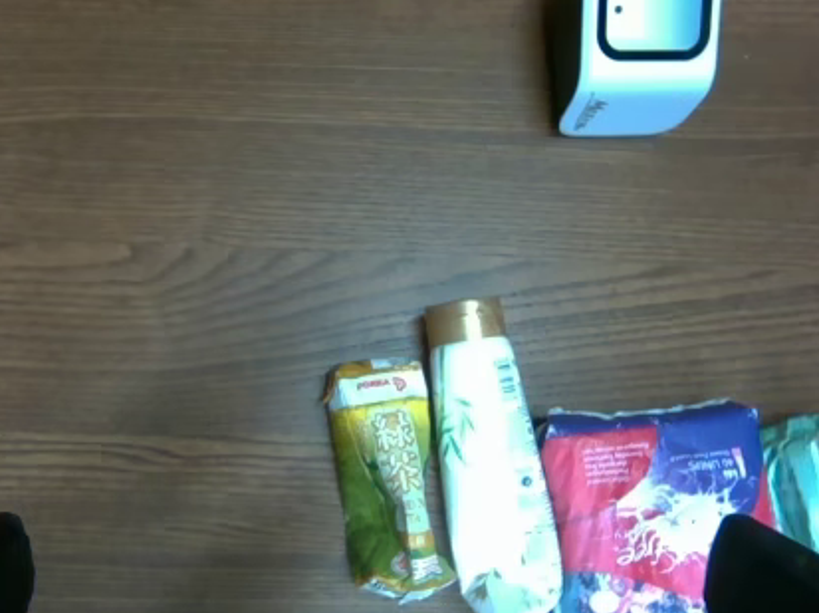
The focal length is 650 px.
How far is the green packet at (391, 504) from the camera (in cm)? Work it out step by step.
True size ≈ 13.5 cm
Opposite edges: (370, 362), (406, 601)
Size in pixels = √((406 − 370)² + (601 − 362)²) = 242 px
Depth = focal length × true size ÷ size in pixels = 650 × 13.5 ÷ 242 = 36.3 cm
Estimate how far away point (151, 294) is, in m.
0.42
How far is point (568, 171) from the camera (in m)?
0.45
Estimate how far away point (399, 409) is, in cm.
37.1
